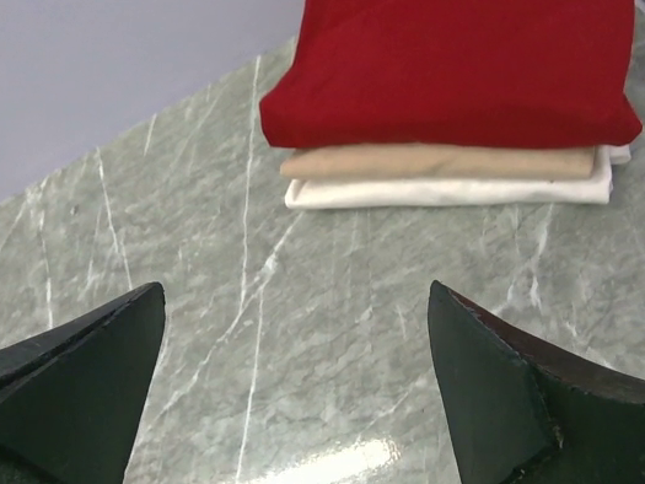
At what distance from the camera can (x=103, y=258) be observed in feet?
1.714

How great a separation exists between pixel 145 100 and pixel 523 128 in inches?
17.70

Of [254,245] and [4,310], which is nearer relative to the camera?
[254,245]

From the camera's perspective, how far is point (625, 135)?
0.957 ft

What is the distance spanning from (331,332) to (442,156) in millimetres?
159

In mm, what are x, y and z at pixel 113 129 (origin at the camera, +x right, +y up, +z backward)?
(-266, 143, -604)

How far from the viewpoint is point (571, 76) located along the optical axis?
297 mm

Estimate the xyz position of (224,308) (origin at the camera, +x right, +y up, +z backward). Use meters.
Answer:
(-0.088, -0.060, -0.433)

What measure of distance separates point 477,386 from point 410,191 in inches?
11.33

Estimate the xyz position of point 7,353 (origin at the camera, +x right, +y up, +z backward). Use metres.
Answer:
(-0.060, -0.021, -0.090)

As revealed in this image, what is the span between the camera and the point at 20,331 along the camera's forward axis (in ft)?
1.728

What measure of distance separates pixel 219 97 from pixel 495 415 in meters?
0.529

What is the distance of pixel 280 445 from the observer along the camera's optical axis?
0.362m

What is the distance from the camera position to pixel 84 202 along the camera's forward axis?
57.8cm

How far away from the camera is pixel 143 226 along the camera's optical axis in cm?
51.9

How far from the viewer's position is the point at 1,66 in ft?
1.658

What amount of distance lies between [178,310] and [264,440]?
0.497 ft

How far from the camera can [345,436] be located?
34.7 cm

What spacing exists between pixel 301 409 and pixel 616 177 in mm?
287

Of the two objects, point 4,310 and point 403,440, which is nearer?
point 403,440

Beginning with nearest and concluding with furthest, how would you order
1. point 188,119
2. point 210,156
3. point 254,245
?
point 254,245, point 210,156, point 188,119

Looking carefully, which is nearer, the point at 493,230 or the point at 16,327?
the point at 493,230

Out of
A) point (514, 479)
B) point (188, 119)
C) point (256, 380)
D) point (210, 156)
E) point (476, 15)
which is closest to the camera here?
point (514, 479)
